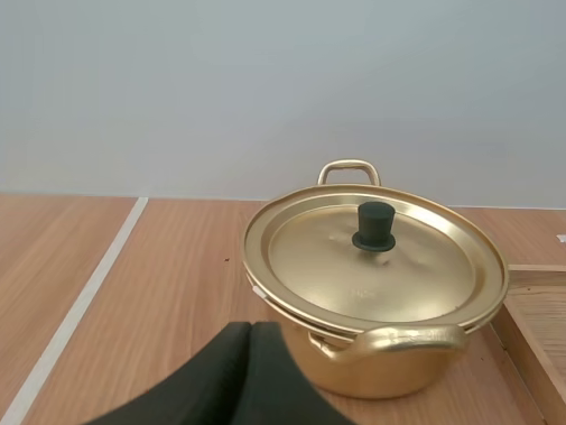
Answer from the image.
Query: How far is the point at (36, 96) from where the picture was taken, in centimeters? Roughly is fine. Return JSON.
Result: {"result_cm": 44}
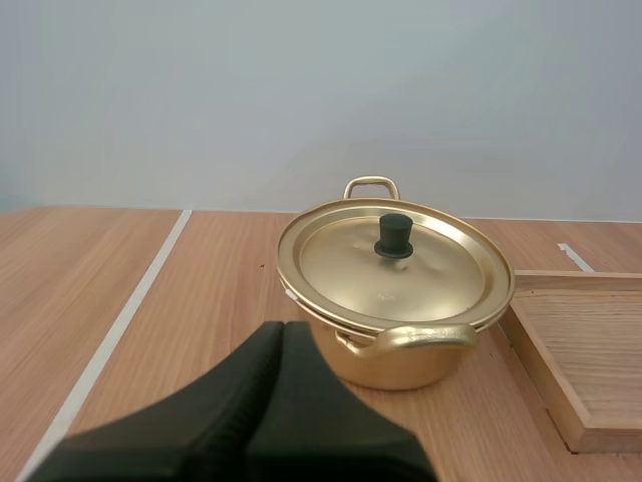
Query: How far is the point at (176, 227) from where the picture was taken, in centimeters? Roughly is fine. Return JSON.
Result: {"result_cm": 45}
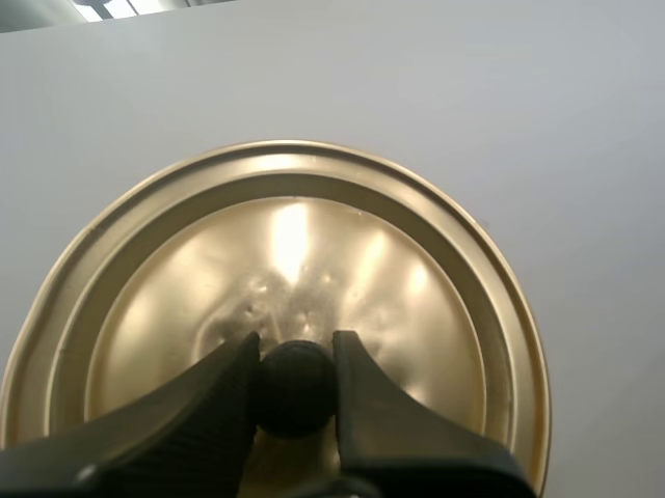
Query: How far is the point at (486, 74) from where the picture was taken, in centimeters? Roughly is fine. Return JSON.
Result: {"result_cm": 40}
